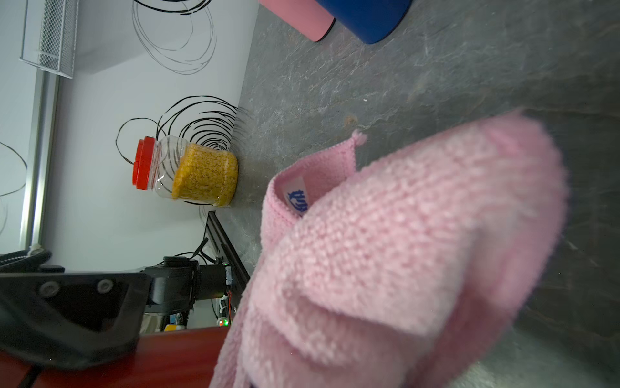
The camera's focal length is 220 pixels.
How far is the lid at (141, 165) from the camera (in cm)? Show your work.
Real size ≈ 10.3 cm
Edge pixels: (138, 188), (147, 136)
Size in the image = sqrt((147 - 138)^2 + (188 - 136)^2) = 53 px
Depth = focal length * real size / size in the image = 220 * 10.3 / 53 = 42.8 cm
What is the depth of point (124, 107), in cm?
55.4
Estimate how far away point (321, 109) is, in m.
0.291
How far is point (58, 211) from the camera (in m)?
0.533
